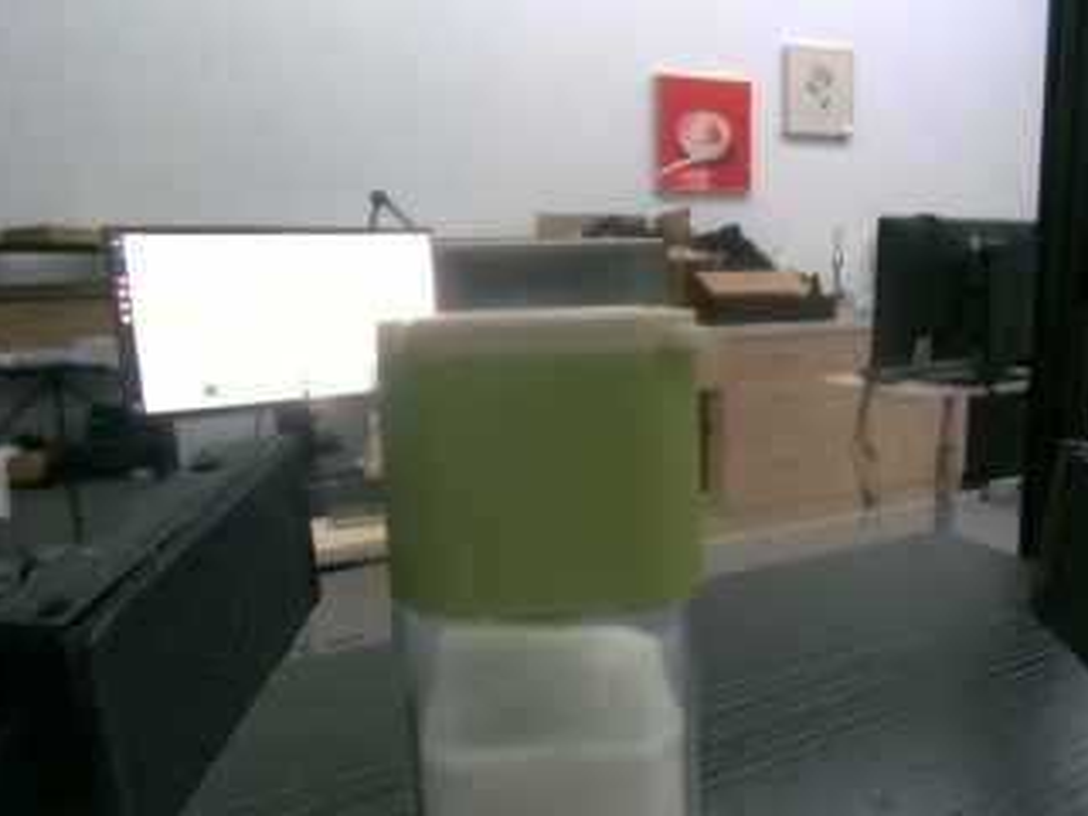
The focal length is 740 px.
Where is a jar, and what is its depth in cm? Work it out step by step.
Position in the image: (535, 562)
Opposite edges: (388, 565), (701, 560)
Size in the image = √((701 − 388)² + (565 − 560)²) = 313 px
Actual size ≈ 5.8 cm
Distance = focal length × actual size ÷ size in the image = 740 × 5.8 ÷ 313 = 13.7 cm
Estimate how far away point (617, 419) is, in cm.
12.5
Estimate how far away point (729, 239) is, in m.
3.126
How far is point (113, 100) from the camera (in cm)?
247.3
